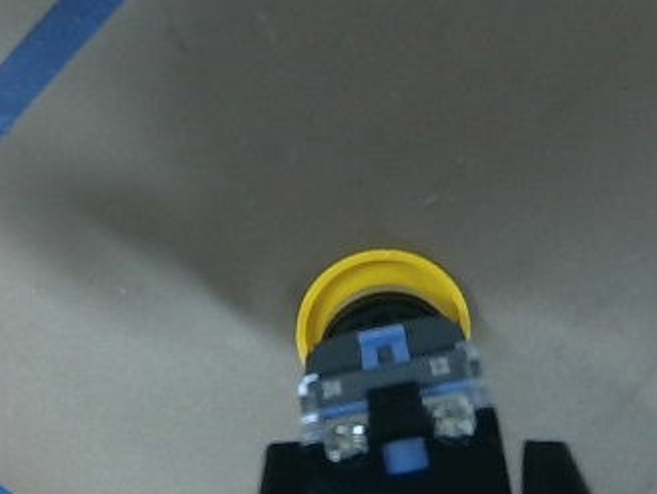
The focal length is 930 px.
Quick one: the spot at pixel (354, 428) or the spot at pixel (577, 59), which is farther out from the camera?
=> The spot at pixel (577, 59)
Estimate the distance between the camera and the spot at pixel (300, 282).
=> Approx. 21.4 cm
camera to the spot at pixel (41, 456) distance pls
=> Approx. 22.6 cm
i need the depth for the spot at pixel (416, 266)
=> Approx. 21.0 cm
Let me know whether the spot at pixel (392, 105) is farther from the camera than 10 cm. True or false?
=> True
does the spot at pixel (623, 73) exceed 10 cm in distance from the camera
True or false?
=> True
